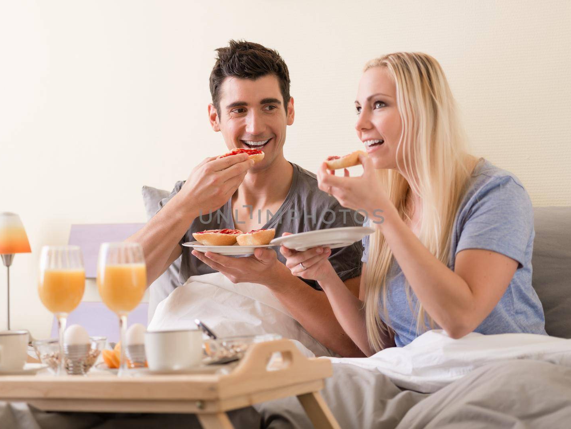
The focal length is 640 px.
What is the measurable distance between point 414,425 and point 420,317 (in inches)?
18.8

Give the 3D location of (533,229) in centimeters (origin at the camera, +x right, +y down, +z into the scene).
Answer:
(68, 4, 175)

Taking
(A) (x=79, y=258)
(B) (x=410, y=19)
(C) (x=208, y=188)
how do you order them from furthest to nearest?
(B) (x=410, y=19)
(C) (x=208, y=188)
(A) (x=79, y=258)

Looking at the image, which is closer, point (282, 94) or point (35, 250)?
point (282, 94)

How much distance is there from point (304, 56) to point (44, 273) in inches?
71.1

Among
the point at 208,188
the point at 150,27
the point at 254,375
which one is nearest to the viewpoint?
the point at 254,375

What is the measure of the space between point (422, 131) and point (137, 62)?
72.7 inches

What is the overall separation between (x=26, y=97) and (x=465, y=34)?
2.21 metres

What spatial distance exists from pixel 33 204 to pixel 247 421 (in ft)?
7.86

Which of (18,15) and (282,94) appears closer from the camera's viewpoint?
(282,94)

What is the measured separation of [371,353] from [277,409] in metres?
0.72

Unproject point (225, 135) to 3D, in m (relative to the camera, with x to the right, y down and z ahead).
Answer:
(-0.23, -0.30, 2.45)

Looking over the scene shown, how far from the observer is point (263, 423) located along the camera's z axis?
4.37 feet

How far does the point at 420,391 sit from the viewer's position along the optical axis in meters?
1.53

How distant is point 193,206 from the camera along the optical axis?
84.8 inches

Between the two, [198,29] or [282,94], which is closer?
[282,94]

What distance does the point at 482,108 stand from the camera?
2416 mm

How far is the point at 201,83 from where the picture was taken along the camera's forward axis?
296cm

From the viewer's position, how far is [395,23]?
8.41ft

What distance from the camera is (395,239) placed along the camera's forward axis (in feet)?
4.82

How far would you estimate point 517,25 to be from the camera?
7.82ft

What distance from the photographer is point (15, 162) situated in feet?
11.0

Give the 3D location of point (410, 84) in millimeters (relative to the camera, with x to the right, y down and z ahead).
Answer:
(336, -350, 1716)
